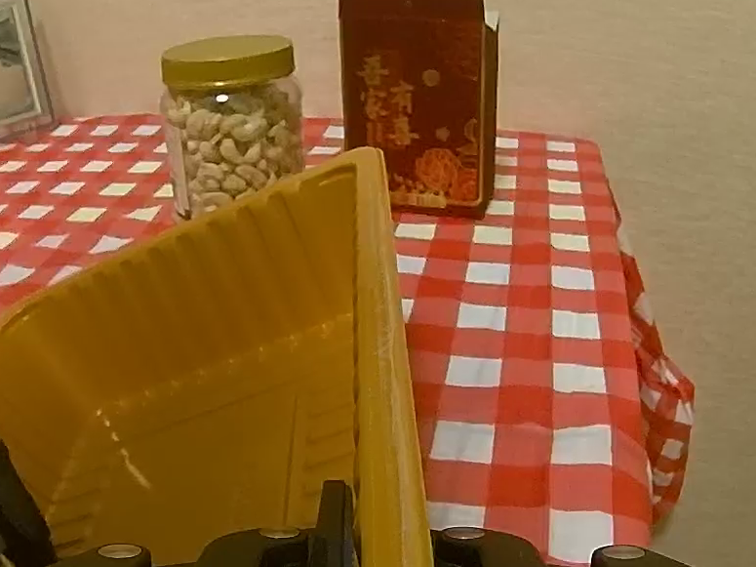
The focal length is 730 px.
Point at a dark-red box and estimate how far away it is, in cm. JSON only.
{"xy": [416, 99], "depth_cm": 49.5}
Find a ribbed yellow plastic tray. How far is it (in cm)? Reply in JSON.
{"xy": [192, 374], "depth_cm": 34.6}
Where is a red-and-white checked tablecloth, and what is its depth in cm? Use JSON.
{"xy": [516, 335], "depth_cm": 40.1}
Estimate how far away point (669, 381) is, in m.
0.764
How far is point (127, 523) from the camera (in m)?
0.253
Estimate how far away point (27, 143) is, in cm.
74.7
